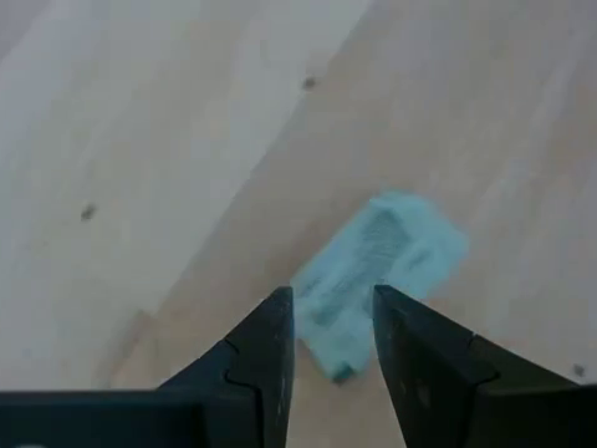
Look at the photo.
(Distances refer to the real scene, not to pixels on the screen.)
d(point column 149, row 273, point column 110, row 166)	3.7 cm
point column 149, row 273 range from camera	12.3 cm
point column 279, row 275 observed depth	12.4 cm
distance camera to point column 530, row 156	13.1 cm
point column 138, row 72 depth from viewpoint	13.1 cm
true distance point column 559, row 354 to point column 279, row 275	9.0 cm
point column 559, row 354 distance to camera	12.3 cm
